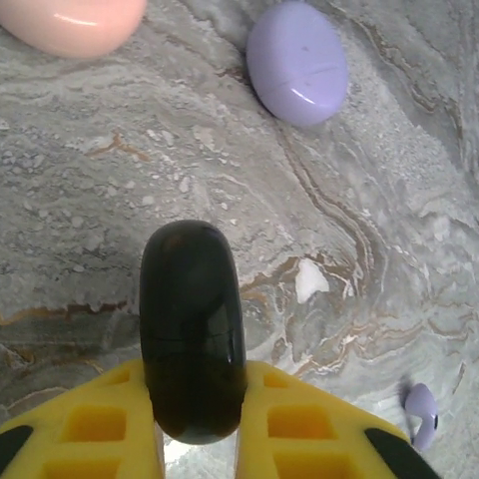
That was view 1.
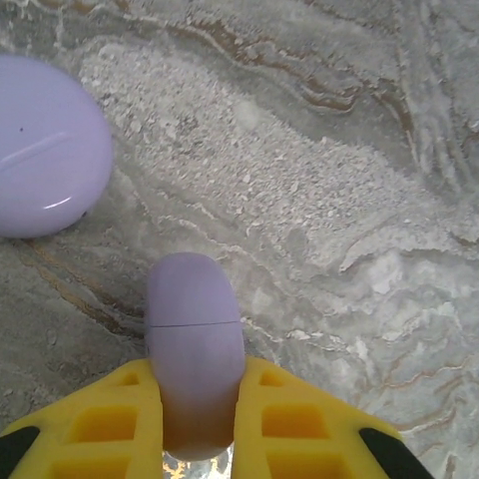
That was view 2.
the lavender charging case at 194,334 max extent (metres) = 0.04
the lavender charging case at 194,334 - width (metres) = 0.02
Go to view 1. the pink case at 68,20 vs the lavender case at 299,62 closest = pink case
